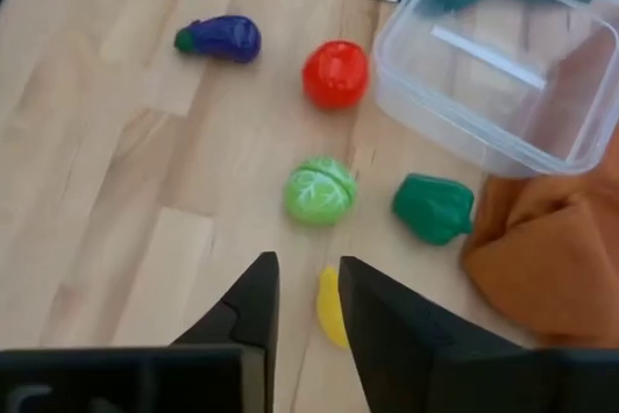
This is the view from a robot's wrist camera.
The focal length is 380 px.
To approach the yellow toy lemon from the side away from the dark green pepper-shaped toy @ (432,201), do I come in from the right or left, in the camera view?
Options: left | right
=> left
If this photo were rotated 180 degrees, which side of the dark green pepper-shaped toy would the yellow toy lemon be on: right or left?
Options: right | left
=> right
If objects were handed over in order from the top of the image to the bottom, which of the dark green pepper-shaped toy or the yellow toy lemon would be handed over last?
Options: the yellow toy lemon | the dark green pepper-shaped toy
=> the yellow toy lemon
